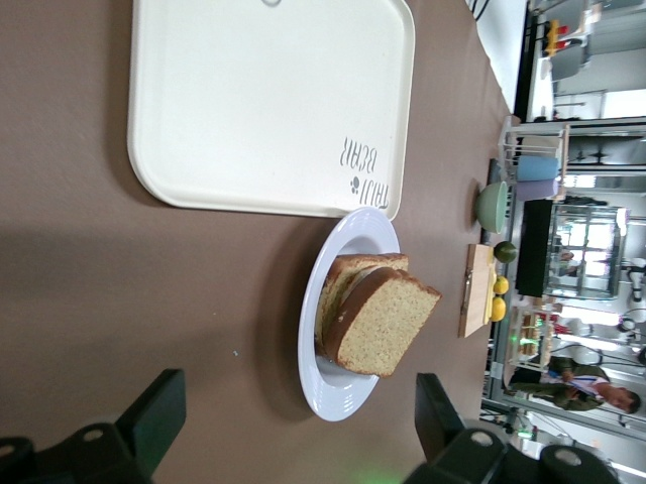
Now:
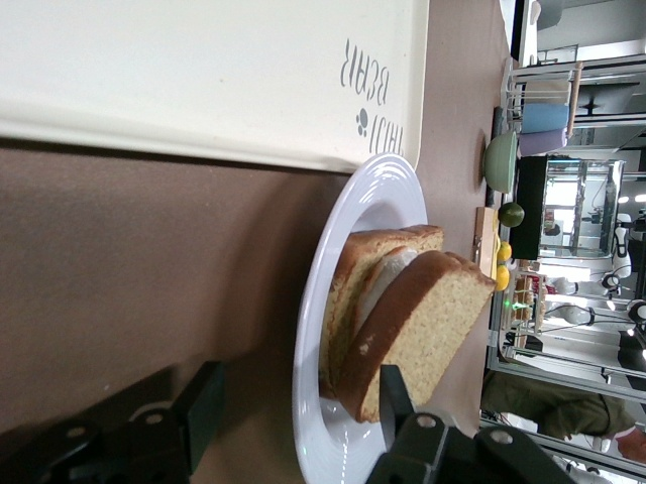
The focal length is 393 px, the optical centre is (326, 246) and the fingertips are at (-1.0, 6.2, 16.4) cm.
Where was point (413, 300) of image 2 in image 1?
[369, 293]
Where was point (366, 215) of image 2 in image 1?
[351, 244]
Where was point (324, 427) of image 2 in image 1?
[316, 366]
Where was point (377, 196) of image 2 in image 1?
[357, 232]
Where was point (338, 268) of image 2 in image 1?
[329, 274]
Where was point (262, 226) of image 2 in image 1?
[287, 250]
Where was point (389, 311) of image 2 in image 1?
[356, 298]
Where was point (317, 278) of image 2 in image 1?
[315, 276]
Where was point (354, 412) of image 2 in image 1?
[334, 357]
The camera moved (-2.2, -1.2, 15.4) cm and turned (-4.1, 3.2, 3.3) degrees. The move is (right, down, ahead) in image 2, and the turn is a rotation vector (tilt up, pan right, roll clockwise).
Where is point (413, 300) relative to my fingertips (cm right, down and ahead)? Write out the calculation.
Match in image 1: (369, 293)
Lens distortion: small
With the camera's turn undone = (369, 293) rotated by (4.1, -3.2, -3.3) degrees = (349, 263)
Disparity in x = 349 - 413 = -64 px
Pixels from centre = 349 - 326 = 23 px
Depth = (focal length * move right - pixels from centre * move ahead) / disparity = (393 * (-2.2) - 23 * 15.4) / (-64) = (-864.6 - 354.2) / (-64) = -1218.8 / (-64) = 19.0 cm
Right of the camera = (x - centre x) * depth / focal length = (413 - 326) * 19.0 / 393 = 4.2 cm
Down from the camera = (y - centre y) * depth / focal length = (300 - 246) * 19.0 / 393 = 2.6 cm
From the fingertips = (right, down, depth) - fingertips = (4.2, 2.6, 19.0) - (-1.0, 6.2, 16.4) = (5.2, -3.6, 2.6) cm
Would the fingertips close on that exact spot? no
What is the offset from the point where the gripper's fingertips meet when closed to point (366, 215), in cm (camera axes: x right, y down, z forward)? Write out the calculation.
Match in image 1: (351, 244)
Lens distortion: small
With the camera's turn undone = (351, 244) rotated by (4.1, -3.2, -3.3) degrees = (328, 215)
Disparity in x = 328 - 366 = -38 px
Pixels from centre = 328 - 326 = 2 px
Depth = (focal length * move right - pixels from centre * move ahead) / disparity = (393 * (-2.2) - 2 * 15.4) / (-38) = (-864.6 - 30.8) / (-38) = -895.4 / (-38) = 23.6 cm
Right of the camera = (x - centre x) * depth / focal length = (366 - 326) * 23.6 / 393 = 2.4 cm
Down from the camera = (y - centre y) * depth / focal length = (215 - 246) * 23.6 / 393 = -1.9 cm
From the fingertips = (right, down, depth) - fingertips = (2.4, -1.9, 23.6) - (-1.0, 6.2, 16.4) = (3.4, -8.1, 7.2) cm
Would the fingertips close on that exact spot? no
